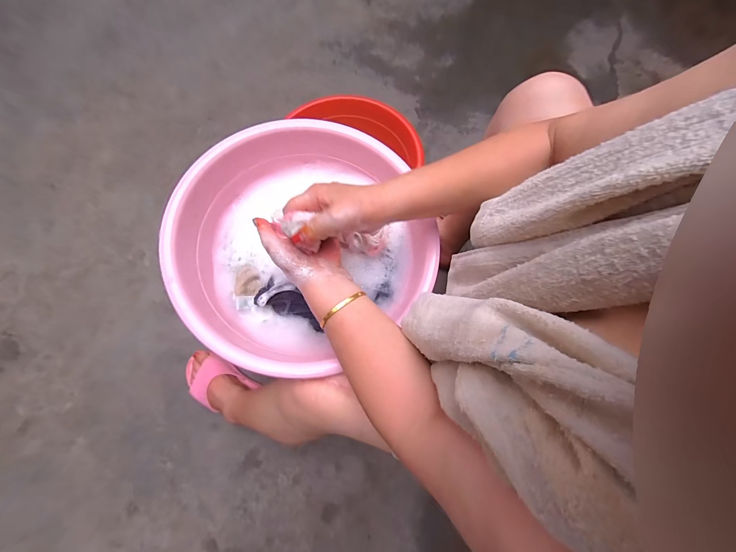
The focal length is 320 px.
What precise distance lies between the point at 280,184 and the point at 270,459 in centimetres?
59.8

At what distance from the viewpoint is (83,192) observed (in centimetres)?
93.8

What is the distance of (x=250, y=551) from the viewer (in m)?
0.66

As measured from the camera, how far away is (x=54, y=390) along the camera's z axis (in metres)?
0.78

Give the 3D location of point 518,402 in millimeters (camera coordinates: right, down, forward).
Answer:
(90, 75, 191)

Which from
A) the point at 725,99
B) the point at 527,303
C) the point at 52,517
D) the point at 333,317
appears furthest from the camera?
the point at 52,517

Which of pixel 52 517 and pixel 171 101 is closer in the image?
pixel 52 517

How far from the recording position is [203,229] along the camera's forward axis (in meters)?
0.47

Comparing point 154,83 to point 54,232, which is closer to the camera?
point 54,232

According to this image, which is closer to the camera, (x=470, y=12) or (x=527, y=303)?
(x=527, y=303)

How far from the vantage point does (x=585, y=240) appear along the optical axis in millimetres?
211

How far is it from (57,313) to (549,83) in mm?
1205

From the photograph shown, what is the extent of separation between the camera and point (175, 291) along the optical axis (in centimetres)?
39.2

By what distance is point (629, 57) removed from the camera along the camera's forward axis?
1.12 meters

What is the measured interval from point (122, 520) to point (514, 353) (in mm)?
941

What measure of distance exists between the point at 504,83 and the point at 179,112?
1057 mm

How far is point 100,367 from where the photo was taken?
0.80 meters

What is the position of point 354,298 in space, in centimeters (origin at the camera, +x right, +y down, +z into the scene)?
(-1.5, 2.5, 36.6)

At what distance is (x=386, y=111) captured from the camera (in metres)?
0.88

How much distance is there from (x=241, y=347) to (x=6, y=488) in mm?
813

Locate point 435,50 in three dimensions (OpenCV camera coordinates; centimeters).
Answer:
(24.0, -80.1, 114.7)

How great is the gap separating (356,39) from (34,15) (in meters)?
1.14

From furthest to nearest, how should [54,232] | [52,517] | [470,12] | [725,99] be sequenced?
[470,12]
[54,232]
[52,517]
[725,99]
